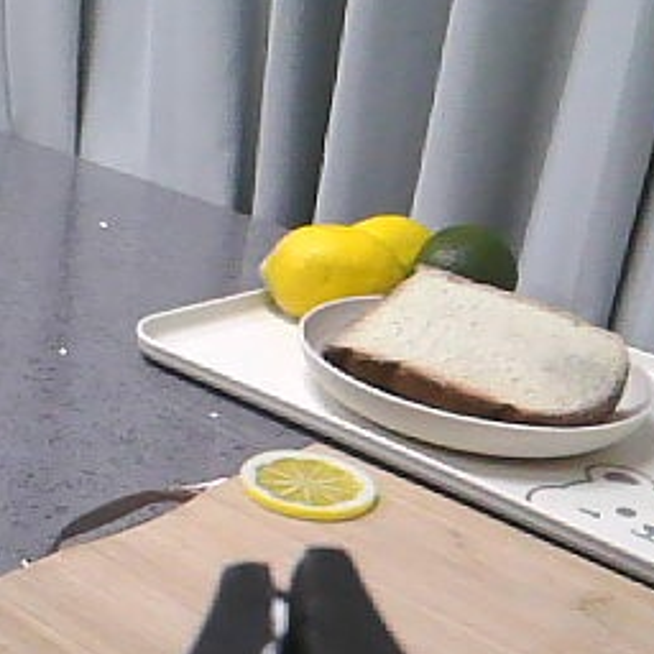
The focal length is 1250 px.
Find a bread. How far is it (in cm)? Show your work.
Pixel: (450, 343)
Edges: (363, 315), (618, 395)
Span in the image = sqrt((618 - 363)^2 + (395 - 315)^2) = 267 px
True span ≈ 13.7 cm
Distance = focal length * true span / span in the image = 1250 * 13.7 / 267 = 64.1 cm
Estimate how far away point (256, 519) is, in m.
0.503
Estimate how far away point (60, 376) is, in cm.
66.3
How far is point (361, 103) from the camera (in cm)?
98.9
